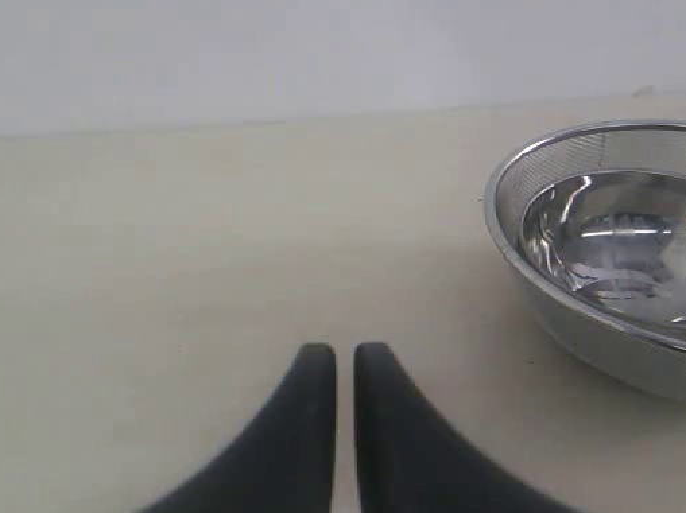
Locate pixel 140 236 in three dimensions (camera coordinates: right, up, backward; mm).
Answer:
(-155, 16, -511)

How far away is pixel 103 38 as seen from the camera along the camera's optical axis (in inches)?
24.72

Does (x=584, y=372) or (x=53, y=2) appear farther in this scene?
(x=53, y=2)

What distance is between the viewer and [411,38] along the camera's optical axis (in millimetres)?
643

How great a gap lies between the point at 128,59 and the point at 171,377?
38.3 centimetres

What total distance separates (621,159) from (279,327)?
24.5 cm

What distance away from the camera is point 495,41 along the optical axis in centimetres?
65.0

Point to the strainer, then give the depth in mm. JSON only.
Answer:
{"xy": [568, 167], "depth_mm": 417}

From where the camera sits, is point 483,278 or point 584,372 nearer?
point 584,372

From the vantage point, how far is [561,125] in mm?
654

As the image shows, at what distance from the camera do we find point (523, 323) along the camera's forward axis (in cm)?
40.8

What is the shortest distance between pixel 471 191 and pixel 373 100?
18.5 cm

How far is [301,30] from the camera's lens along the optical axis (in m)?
0.633

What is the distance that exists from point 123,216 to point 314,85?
0.242 meters

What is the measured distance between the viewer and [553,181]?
41.2 cm

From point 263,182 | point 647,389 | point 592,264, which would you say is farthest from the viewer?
point 263,182

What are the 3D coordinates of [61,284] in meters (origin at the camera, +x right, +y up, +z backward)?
(-0.193, -0.019, -0.461)

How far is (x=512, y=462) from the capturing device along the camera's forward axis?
323 millimetres
